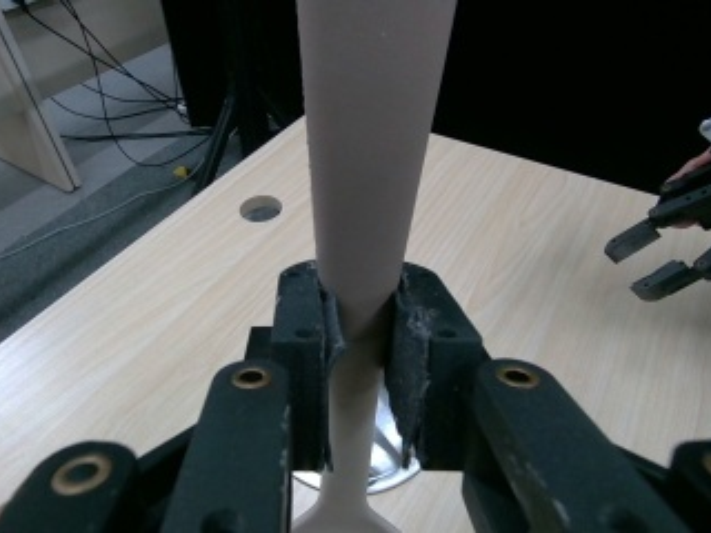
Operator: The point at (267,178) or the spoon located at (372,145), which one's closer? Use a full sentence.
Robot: Weighing the spoon located at (372,145) against the point at (267,178) for camera distance, the nearer is the spoon located at (372,145).
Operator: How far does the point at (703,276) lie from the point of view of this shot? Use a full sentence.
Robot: Seen from the camera, the point at (703,276) lies at a depth of 37.4 centimetres.
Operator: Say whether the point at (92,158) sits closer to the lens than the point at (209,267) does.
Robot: no
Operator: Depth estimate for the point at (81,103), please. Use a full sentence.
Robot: Along the camera's viewing axis, the point at (81,103) is 201.7 centimetres out.
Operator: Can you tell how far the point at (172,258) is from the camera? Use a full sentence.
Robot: From the lens, the point at (172,258) is about 49.2 centimetres away.
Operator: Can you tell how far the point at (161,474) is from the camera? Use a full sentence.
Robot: The estimated depth of the point at (161,474) from the camera is 6.4 centimetres.
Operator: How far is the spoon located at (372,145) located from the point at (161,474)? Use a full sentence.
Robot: The estimated distance from the point at (161,474) to the spoon located at (372,145) is 5.4 centimetres.
